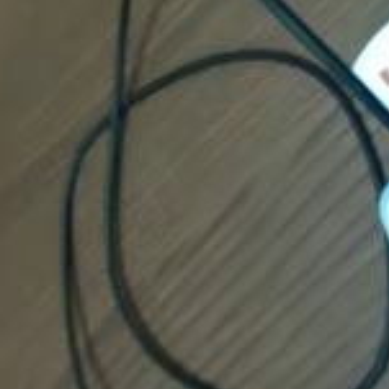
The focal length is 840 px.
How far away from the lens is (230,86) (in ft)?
1.361

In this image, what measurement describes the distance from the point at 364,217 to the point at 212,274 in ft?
0.303

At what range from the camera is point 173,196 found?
0.443m

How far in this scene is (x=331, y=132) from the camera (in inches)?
14.99

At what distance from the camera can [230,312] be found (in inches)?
16.74

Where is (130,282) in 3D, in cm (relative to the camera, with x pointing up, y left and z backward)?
(-4.6, 3.2, -46.7)

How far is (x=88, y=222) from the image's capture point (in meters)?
0.484

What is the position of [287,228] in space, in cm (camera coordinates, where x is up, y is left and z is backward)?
(-1.6, -4.5, -40.0)

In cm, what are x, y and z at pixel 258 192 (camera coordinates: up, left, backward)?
(0.2, -3.3, -40.9)

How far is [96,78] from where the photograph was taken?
18.61 inches

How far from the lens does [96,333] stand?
1.592 feet

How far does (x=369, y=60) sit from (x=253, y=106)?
0.083m

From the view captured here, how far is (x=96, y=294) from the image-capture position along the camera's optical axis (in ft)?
1.585

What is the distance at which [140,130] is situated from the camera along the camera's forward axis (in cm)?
45.4
